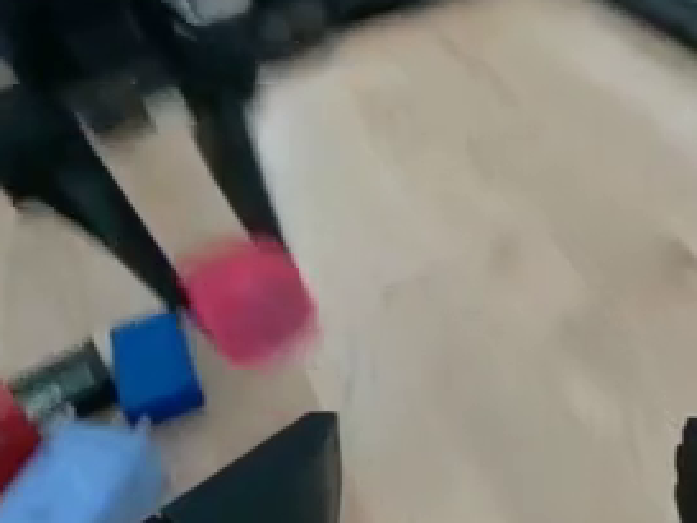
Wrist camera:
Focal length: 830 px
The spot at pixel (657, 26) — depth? About 544 millimeters from the camera.
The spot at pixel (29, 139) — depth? About 264 millimeters from the camera.
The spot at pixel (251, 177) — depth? About 285 millimeters from the camera.
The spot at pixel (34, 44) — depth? About 273 millimeters from the camera.
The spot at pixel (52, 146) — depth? About 267 millimeters from the camera.
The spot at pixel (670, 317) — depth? About 346 millimeters from the camera.
